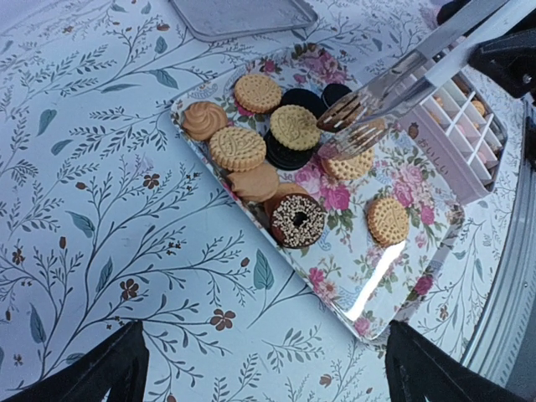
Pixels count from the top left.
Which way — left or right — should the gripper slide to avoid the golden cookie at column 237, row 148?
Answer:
right
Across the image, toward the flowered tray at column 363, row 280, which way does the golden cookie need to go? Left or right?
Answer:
right
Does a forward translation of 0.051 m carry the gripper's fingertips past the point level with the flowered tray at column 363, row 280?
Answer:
no
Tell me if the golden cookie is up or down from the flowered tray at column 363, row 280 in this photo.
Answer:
up
